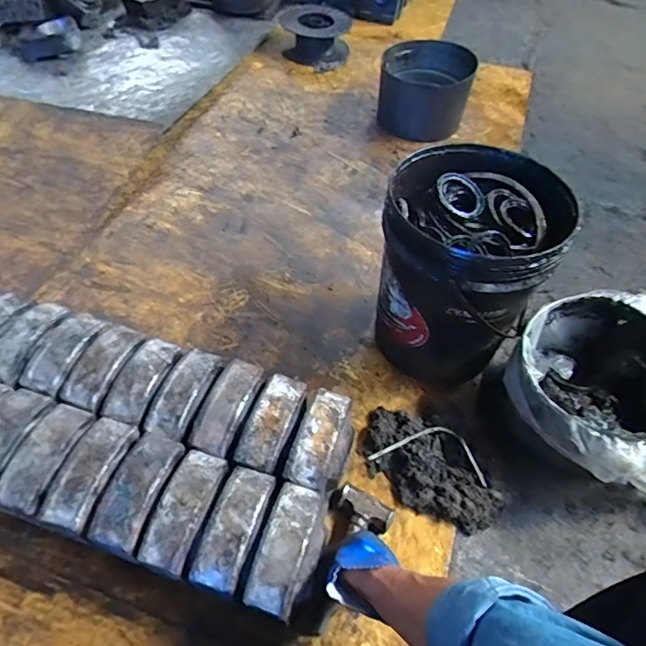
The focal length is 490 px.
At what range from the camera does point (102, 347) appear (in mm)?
864

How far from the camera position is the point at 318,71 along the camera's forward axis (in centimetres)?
214.7

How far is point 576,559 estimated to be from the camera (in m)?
0.869

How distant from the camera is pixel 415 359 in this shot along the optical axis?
1055 mm

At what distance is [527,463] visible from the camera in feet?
3.180

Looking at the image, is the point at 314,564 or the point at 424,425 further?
the point at 424,425

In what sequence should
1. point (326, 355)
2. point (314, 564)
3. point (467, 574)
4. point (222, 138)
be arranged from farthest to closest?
point (222, 138) > point (326, 355) > point (467, 574) > point (314, 564)

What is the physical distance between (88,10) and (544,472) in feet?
8.036

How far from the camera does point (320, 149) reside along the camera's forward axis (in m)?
1.729

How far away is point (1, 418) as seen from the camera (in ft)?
2.528

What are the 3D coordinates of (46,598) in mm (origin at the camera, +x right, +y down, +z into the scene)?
(-448, 447, 802)

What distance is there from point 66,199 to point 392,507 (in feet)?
3.902

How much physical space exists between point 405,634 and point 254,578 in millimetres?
204

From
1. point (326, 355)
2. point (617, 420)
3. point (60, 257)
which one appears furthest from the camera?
point (60, 257)

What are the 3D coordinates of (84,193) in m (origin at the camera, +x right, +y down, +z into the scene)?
(-0.674, -0.367, 1.398)

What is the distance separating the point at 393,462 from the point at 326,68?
1867 millimetres

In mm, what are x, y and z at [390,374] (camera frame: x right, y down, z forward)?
(151, 115, 1101)

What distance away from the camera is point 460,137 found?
2324mm

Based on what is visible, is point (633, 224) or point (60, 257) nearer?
point (60, 257)

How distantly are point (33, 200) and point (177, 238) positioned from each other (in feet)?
1.475

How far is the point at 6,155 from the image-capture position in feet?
4.941

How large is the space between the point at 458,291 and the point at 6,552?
884 millimetres

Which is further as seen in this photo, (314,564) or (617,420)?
(617,420)
